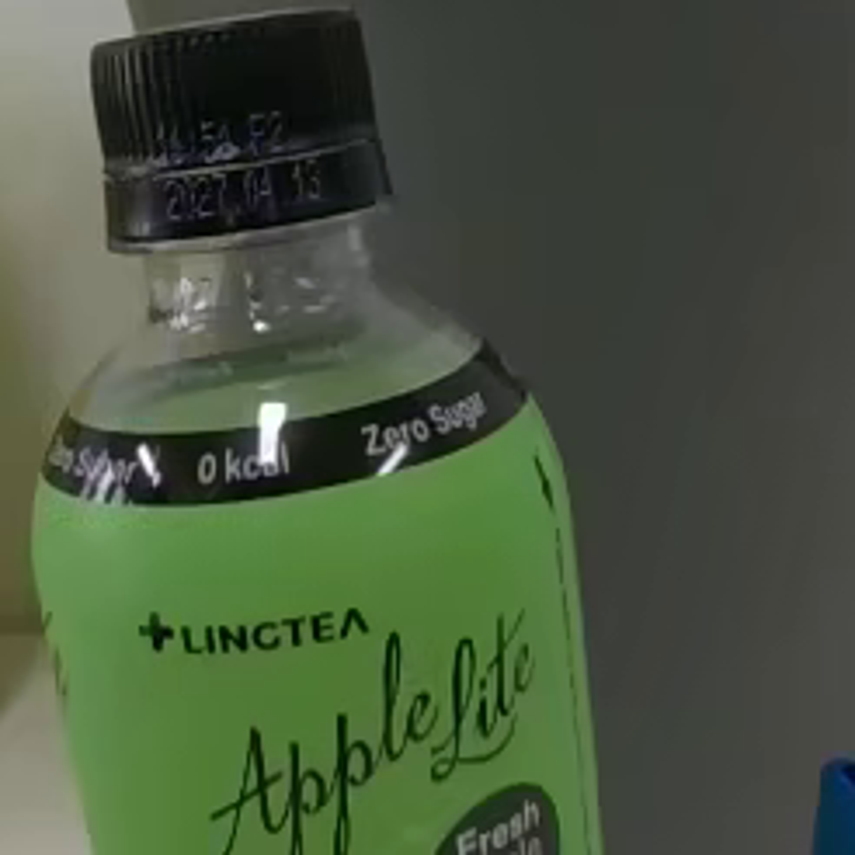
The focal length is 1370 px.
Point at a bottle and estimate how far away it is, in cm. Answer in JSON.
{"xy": [311, 613], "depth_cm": 13.2}
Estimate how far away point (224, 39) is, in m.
0.133
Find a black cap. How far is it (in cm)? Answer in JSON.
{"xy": [293, 112], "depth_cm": 13.6}
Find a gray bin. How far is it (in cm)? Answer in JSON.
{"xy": [710, 175], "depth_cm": 25.4}
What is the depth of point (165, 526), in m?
0.135
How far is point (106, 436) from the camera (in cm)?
14.2
